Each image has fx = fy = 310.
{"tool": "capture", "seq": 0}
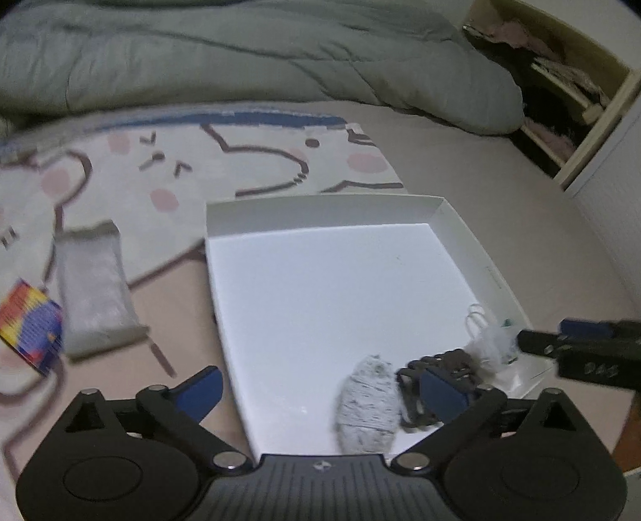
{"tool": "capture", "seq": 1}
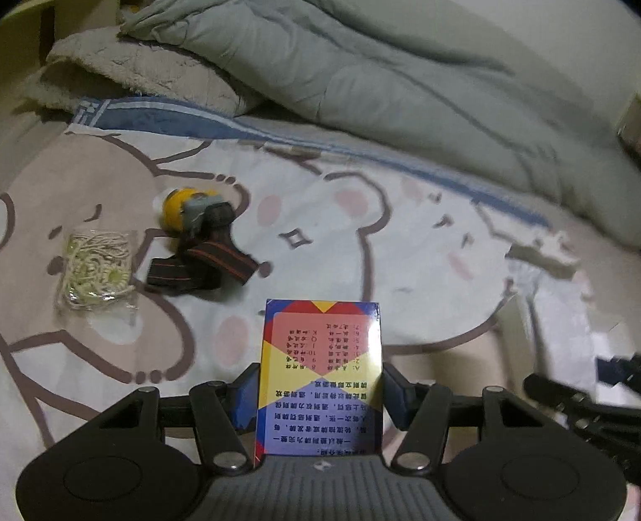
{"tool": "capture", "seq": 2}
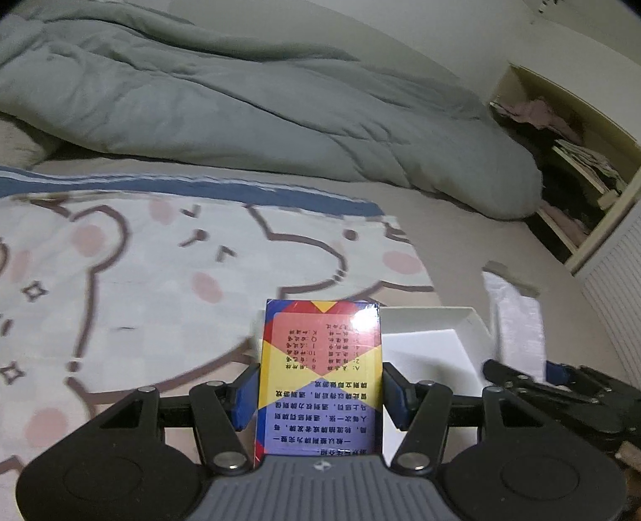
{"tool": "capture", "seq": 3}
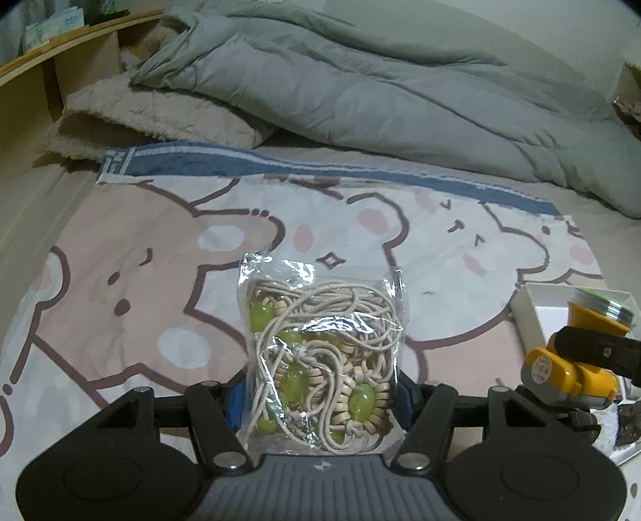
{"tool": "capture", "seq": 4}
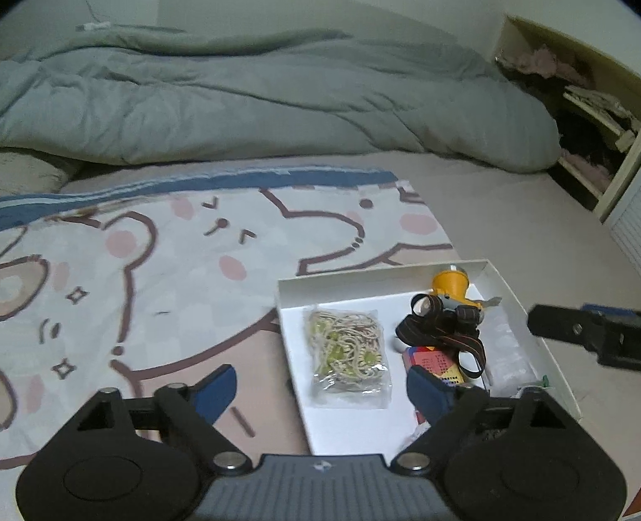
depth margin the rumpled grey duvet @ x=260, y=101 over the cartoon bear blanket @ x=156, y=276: 24.7 cm
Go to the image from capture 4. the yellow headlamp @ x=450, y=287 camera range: 36.7 cm
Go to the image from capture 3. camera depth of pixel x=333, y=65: 64.2 cm
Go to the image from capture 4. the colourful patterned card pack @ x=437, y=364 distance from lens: 31.3 cm
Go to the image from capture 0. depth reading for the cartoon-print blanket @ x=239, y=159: 41.5 cm
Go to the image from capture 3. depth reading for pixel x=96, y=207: 39.9 cm
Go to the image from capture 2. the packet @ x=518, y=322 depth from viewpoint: 23.2 cm
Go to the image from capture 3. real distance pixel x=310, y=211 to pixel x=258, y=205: 7.9 cm
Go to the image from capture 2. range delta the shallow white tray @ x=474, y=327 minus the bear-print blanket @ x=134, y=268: 9.6 cm
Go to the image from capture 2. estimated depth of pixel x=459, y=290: 56.2 cm
